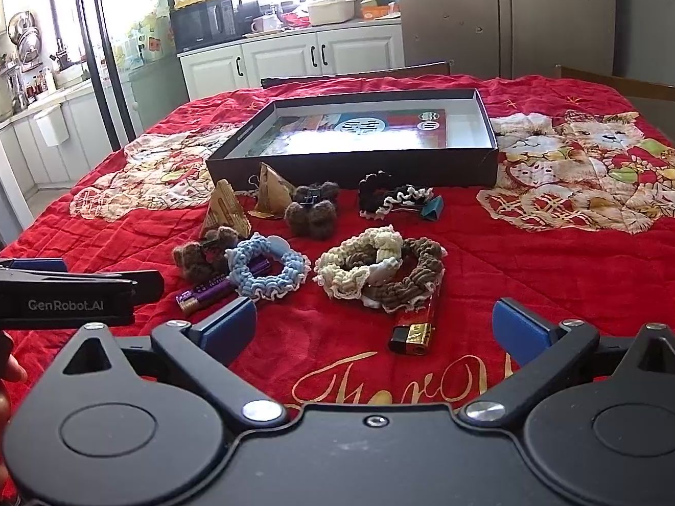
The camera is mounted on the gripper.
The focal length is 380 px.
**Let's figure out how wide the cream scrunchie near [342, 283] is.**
6.7 cm

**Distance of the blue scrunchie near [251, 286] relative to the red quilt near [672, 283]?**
32.2 cm

